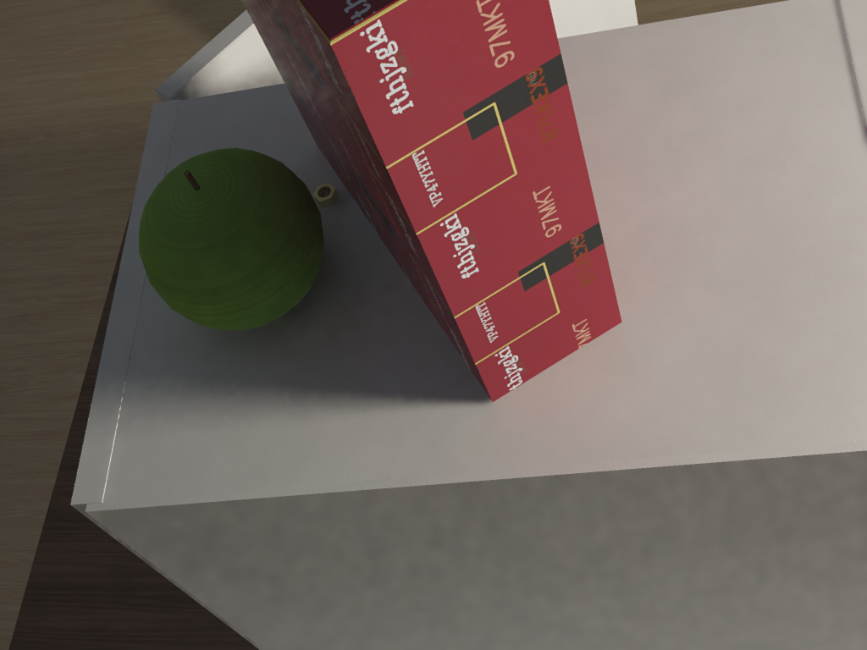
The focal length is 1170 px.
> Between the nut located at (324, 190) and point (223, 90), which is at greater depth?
Point (223, 90)
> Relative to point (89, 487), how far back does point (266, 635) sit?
13.7 cm
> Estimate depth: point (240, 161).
47.6 cm
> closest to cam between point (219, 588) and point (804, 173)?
Point (804, 173)
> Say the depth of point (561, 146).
37.3 cm
